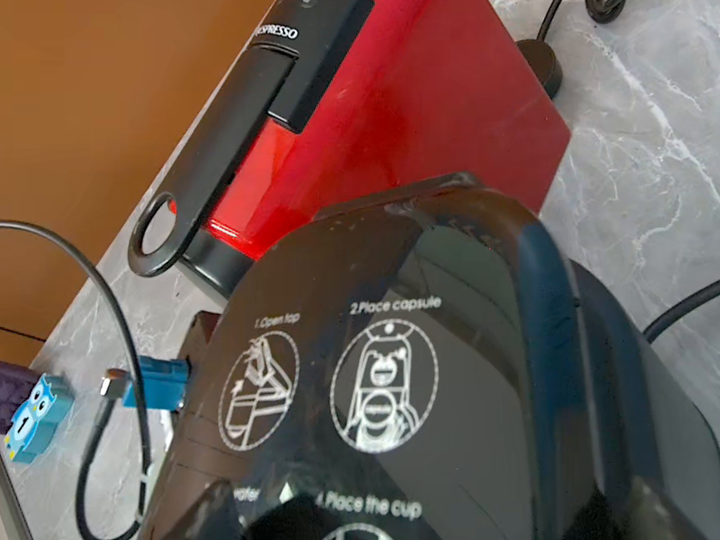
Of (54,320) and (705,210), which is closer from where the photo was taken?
(705,210)

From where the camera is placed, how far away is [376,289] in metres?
0.125

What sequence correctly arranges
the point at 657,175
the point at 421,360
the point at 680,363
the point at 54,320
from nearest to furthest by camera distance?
the point at 421,360 → the point at 680,363 → the point at 657,175 → the point at 54,320

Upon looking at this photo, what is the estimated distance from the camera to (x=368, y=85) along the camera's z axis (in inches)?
10.21

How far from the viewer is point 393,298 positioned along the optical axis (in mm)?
121

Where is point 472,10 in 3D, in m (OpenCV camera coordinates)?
(0.064, -0.137, 0.286)

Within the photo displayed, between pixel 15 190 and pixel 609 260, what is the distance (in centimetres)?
63.4

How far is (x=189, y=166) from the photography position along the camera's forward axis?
0.819 ft

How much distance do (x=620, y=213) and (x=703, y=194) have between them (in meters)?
0.050

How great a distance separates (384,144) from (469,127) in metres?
0.065

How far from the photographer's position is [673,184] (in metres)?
0.316

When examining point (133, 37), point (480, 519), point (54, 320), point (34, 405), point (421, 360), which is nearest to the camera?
point (480, 519)

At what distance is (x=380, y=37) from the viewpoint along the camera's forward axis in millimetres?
258

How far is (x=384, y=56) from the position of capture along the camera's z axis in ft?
0.855

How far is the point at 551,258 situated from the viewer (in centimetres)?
11.0

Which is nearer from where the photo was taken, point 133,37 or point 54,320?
point 133,37

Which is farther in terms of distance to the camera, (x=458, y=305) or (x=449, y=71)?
(x=449, y=71)

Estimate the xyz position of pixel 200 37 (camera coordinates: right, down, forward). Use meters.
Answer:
(-0.204, -0.285, 0.710)

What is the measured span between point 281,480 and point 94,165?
66.9cm

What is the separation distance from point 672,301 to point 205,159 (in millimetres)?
261

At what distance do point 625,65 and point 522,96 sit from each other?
0.105 metres

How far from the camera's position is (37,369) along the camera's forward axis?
2.213ft

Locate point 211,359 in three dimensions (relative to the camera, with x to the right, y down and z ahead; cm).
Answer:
(-3.9, 2.2, 15.9)
